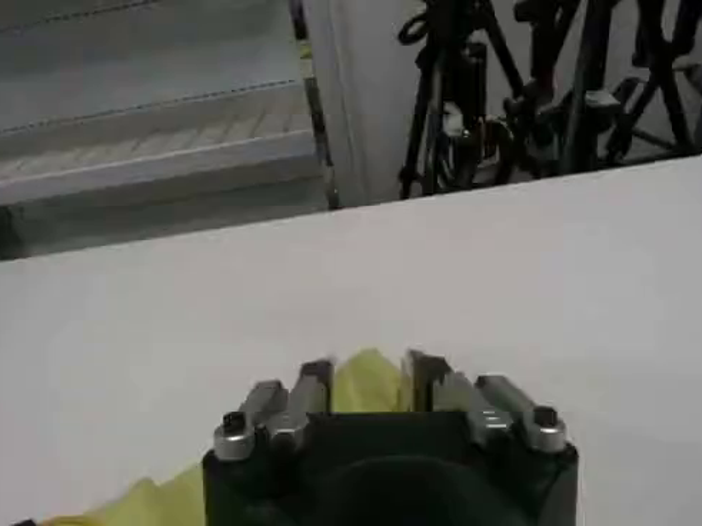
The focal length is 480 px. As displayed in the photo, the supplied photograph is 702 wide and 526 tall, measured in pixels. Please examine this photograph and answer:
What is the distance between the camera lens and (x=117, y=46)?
106.8 cm

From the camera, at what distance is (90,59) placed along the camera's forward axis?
1.083 meters

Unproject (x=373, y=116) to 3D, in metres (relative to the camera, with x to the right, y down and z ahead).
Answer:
(0.061, -0.389, 1.265)

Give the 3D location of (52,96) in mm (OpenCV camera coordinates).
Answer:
(-647, -360, 1039)

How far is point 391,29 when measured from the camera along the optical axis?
1151 mm

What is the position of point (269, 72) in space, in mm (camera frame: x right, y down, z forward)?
(-163, -381, 956)

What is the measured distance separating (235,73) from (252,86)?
0.060m

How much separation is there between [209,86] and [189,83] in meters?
0.047

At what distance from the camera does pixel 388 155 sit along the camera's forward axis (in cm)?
130.9

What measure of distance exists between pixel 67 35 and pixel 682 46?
50.43 inches

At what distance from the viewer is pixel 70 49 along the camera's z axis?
1.073 metres

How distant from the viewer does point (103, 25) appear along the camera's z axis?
1044 millimetres

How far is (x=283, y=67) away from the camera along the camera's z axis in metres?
0.953

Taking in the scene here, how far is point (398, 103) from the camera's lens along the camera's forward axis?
1242mm

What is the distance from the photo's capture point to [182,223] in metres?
1.153

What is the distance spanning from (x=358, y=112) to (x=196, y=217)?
0.495 metres
